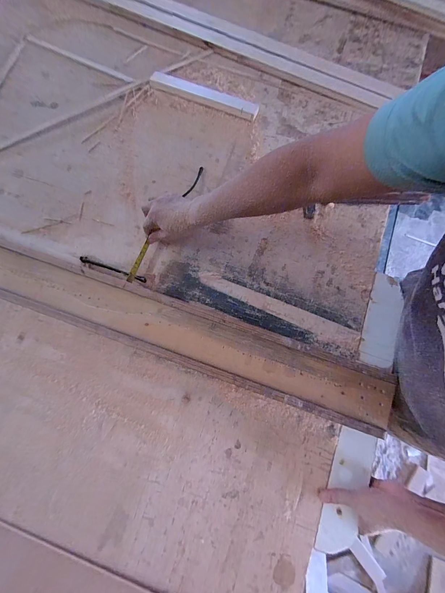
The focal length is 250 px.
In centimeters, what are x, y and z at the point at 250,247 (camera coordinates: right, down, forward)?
(6.5, -11.4, 56.9)

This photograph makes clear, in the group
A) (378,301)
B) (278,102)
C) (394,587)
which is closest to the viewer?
(378,301)

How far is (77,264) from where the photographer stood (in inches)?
22.58

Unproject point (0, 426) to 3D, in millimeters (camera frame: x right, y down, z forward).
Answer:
(-463, 271, 513)

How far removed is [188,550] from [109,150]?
886 mm

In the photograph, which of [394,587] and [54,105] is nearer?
[54,105]

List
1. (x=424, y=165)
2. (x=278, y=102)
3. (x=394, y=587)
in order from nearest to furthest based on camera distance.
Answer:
(x=424, y=165) → (x=278, y=102) → (x=394, y=587)

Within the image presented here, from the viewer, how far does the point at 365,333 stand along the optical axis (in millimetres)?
523

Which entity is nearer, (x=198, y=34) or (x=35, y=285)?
(x=35, y=285)

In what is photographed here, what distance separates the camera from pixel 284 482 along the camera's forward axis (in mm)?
477

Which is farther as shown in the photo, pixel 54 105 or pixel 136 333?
pixel 54 105

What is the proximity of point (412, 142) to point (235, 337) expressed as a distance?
0.395 meters

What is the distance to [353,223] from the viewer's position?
570mm

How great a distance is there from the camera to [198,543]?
460 mm

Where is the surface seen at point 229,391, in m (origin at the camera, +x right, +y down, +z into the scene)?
(0.015, 0.196, 0.507)

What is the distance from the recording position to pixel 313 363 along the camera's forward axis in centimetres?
49.7

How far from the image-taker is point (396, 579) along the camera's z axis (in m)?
1.093

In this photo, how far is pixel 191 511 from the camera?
0.472 metres

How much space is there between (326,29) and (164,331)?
89.3 cm

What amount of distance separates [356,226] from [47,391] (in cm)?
77.5

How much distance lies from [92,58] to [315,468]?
1.130m

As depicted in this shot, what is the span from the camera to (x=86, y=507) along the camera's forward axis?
477 millimetres

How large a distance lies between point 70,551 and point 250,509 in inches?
13.57
